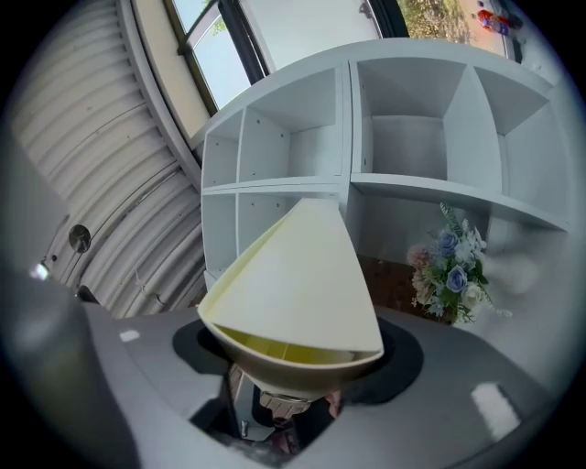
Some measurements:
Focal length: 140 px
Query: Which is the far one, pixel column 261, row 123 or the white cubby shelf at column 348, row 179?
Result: It would be pixel column 261, row 123.
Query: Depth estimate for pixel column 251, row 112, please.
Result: 34.1 cm.
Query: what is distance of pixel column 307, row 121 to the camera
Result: I'd say 41.3 cm.
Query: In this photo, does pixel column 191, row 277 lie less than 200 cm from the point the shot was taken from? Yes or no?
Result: Yes.
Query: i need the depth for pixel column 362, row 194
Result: Its depth is about 34.5 cm.
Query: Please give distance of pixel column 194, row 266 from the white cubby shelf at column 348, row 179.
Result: Best guess: 135.5 cm.
